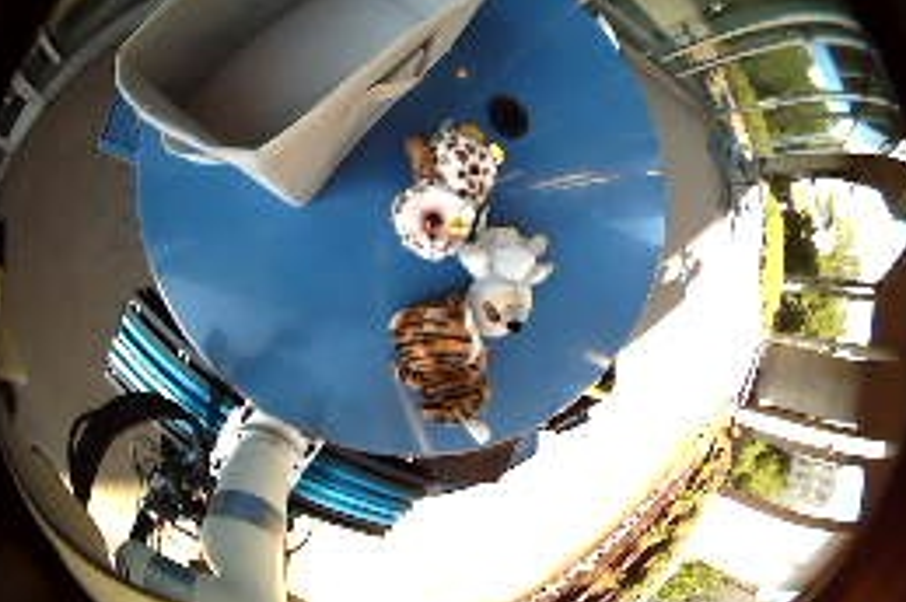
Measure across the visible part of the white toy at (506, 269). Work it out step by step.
Actual size ~ 13.2 cm
Opposite edges: (500, 230), (517, 330)
Size in the image = sqrt((517 - 500)**2 + (330 - 230)**2) = 101 px
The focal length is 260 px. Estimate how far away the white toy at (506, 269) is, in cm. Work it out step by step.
Distance from the camera = focal length * actual size / size in the image = 260 * 13.2 / 101 = 34.0 cm
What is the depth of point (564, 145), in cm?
43.3
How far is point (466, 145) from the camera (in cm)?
28.1
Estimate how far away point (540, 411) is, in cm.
44.5
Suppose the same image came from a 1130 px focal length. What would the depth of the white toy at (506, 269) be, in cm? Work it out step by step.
Distance from the camera = focal length * actual size / size in the image = 1130 * 13.2 / 101 = 147.7 cm
